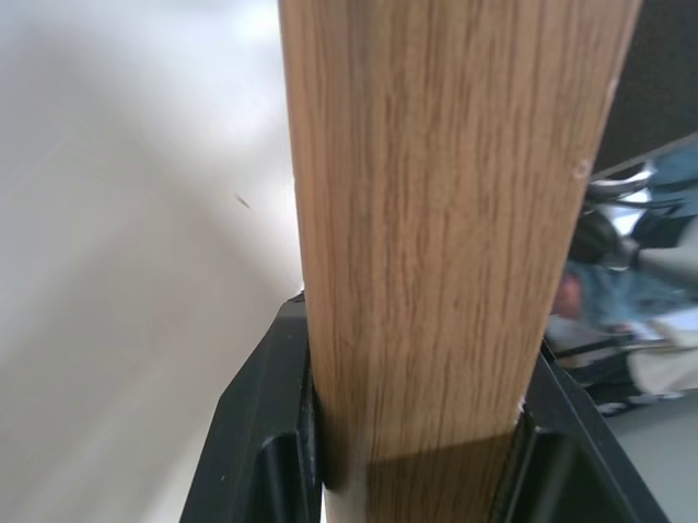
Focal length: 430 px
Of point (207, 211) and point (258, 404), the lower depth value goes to point (258, 404).
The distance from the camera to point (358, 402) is 6 cm.
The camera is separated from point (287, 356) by 7 cm.
